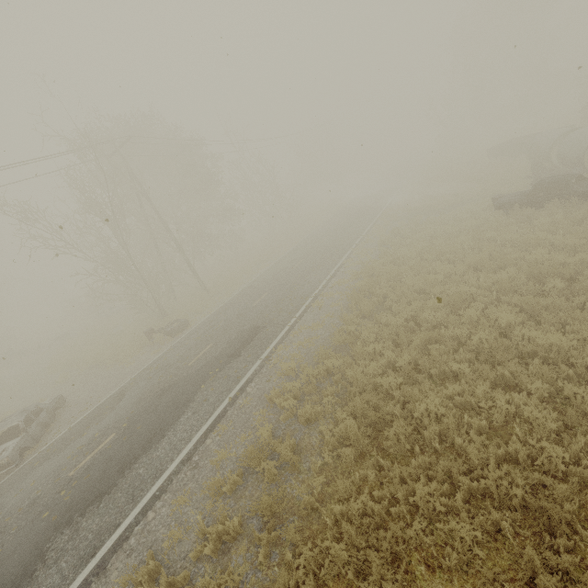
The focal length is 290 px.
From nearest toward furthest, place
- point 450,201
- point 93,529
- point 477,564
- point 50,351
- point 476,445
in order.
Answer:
point 477,564 < point 476,445 < point 93,529 < point 450,201 < point 50,351

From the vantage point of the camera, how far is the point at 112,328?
26.5 metres

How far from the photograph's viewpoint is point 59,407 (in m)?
14.0

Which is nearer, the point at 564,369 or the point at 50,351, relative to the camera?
the point at 564,369

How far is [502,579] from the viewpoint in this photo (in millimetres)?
3984

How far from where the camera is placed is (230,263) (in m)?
31.7

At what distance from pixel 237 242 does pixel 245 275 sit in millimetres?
9917

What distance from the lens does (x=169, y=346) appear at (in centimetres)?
1591

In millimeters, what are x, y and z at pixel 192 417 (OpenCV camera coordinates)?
(-3205, 3901, 9281)

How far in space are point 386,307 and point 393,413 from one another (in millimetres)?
5344

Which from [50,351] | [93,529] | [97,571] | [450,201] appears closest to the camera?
[97,571]

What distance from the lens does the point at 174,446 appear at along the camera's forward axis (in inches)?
330

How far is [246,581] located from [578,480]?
558cm

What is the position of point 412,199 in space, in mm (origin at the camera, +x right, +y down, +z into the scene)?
(9983, -7963, 24859)

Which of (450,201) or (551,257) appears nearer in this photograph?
(551,257)

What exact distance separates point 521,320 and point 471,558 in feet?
18.9

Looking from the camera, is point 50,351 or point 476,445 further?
point 50,351

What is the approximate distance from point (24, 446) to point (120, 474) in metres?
6.63

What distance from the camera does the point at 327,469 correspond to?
252 inches

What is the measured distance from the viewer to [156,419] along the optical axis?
9.84 metres
